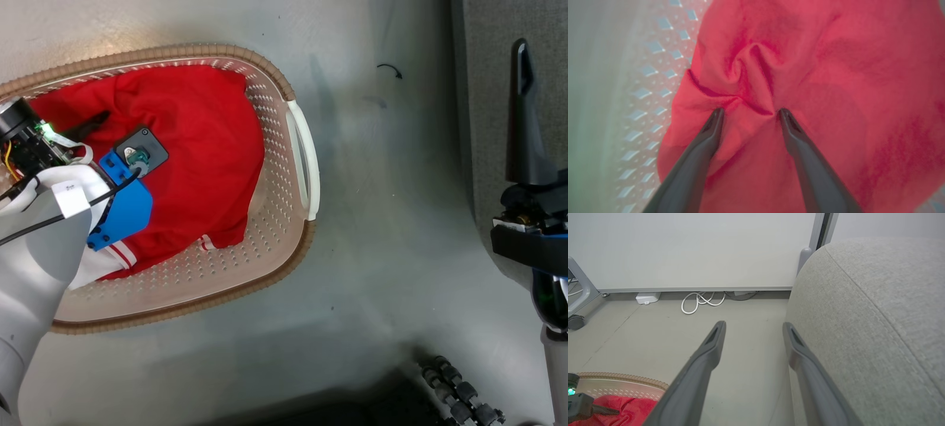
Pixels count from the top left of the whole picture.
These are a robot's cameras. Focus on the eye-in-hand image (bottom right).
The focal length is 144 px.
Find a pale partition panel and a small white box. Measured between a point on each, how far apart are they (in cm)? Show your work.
Pale partition panel: at (685, 251), depth ≈ 53.2 cm
Small white box: at (646, 298), depth ≈ 67.7 cm
Difference in the image plane ≈ 30.0 cm
Depth difference = 67.7 - 53.2 = 14.5 cm
Straight-line distance = sqrt(difference in the image plane^2 + depth difference^2) = sqrt(30.0^2 + 14.5^2) = 33.3 cm
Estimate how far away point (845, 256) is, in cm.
20.3
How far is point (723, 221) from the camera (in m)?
0.464
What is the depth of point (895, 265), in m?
0.149
